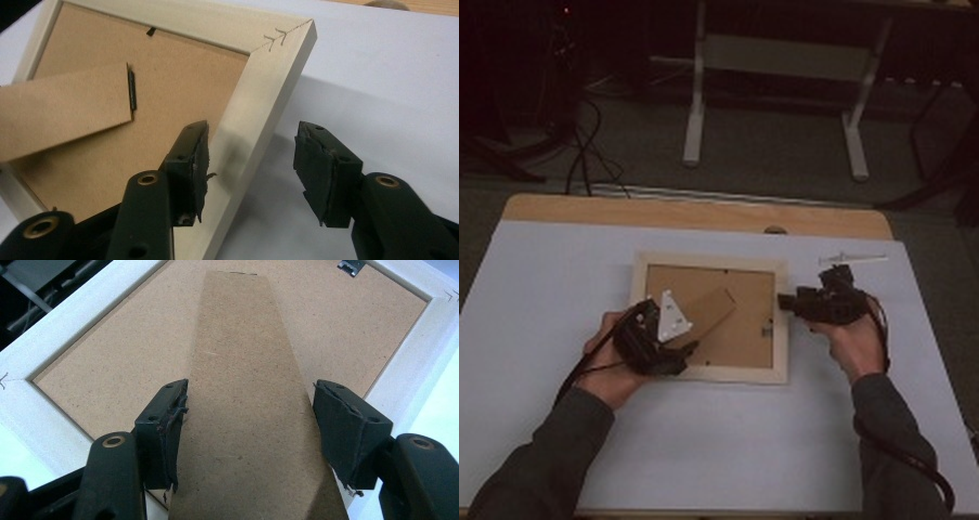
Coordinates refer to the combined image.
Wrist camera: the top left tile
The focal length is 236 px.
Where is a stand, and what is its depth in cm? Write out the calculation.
Pixel: (58, 114)
Edges: (55, 76), (68, 141)
Apparent span = √((68 − 55)² + (141 − 76)²) = 66 px
Physical span ≈ 4.5 cm
Depth = focal length × physical span / apparent span = 236 × 4.5 / 66 = 16.1 cm
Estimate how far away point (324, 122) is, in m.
0.18
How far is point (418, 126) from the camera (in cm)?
16.0
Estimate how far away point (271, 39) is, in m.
0.12
